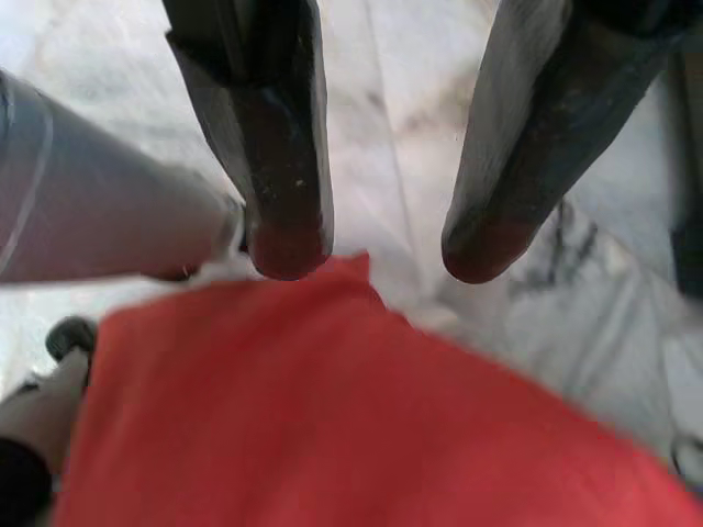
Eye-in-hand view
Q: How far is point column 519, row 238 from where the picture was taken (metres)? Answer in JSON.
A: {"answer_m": 0.080}
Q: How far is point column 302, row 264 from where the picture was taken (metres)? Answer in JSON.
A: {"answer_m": 0.093}
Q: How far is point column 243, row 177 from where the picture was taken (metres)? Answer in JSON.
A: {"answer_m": 0.064}
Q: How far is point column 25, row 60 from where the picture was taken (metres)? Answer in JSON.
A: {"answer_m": 0.594}
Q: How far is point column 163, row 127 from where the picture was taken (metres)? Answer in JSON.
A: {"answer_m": 0.621}
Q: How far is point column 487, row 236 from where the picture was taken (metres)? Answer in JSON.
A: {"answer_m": 0.081}
